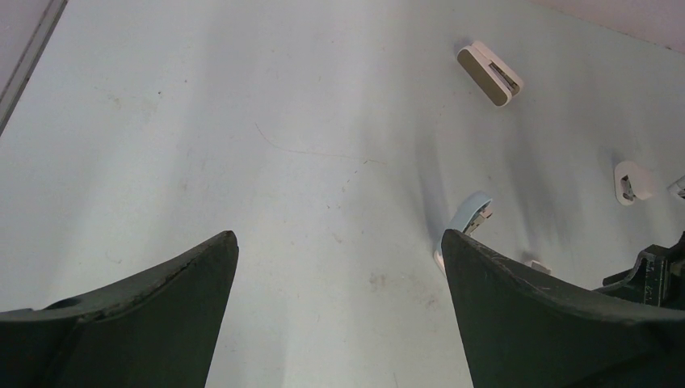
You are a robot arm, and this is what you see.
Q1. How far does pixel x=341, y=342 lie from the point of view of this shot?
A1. I'd say 0.353 meters.

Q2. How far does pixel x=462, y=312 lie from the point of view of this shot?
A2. I'd say 0.123 meters.

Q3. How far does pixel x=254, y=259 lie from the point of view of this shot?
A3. I'd say 0.356 meters.

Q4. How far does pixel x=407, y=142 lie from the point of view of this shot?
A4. I'd say 0.453 meters.

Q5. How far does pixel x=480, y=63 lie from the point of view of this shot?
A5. I'd say 0.497 meters.

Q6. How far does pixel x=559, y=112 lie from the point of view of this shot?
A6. I'd say 0.551 meters.

